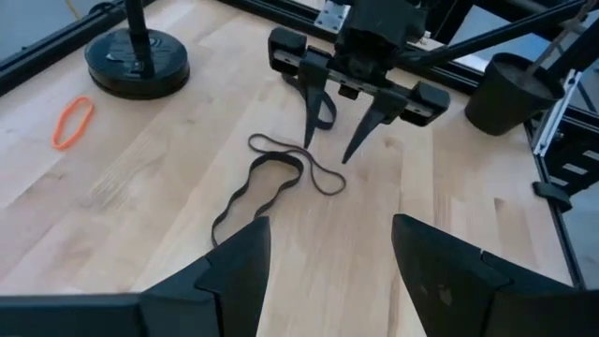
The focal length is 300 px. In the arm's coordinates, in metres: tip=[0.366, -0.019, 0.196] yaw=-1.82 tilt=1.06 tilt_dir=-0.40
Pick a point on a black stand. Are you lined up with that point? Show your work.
Black stand: pixel (136, 56)
Going straight down, the gripper lands: below the image
Error right in the image ~ -0.194 m
Error up in the image ~ 0.317 m
Image right, in the arm's axes = (cos(yaw), sin(yaw)) = (cos(-1.82), sin(-1.82)) = (-0.247, -0.969)
Image up, in the arm's axes = (-sin(yaw), cos(yaw)) = (0.969, -0.247)
Move = error right * image right + error up * image up = -0.194 * (-0.247, -0.969) + 0.317 * (0.969, -0.247) = (0.355, 0.110) m
Goal = tip + move = (0.366, -0.019) + (0.355, 0.110) = (0.721, 0.091) m
Distance to move = sqrt(0.355**2 + 0.110**2) = 0.372 m
Lined up (within 0.02 m)? 0.372 >= 0.02, so no
